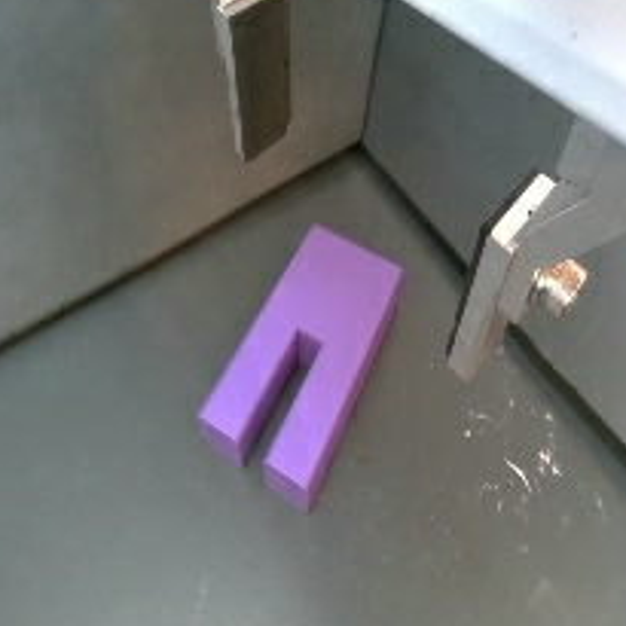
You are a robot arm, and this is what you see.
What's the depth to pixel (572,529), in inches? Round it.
8
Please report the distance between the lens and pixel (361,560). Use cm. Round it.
19
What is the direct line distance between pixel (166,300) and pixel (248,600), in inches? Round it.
5
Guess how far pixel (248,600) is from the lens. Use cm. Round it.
18
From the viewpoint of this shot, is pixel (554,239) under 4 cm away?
nope
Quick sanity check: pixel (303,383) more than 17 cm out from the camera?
yep
